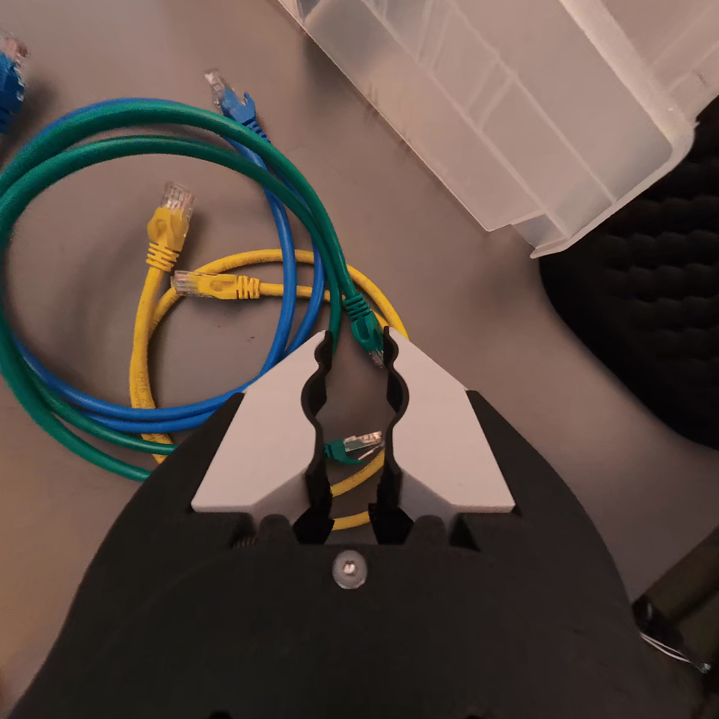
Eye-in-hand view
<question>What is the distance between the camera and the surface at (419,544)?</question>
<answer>approximately 5.6 centimetres</answer>
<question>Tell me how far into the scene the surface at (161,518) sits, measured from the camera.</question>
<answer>approximately 6.1 centimetres</answer>
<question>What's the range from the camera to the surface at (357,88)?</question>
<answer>approximately 14.8 centimetres</answer>
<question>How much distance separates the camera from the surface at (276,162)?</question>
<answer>approximately 13.0 centimetres</answer>
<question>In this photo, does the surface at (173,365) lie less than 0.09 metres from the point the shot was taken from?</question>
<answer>no</answer>
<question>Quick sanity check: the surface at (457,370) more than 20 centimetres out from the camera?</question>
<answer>no</answer>
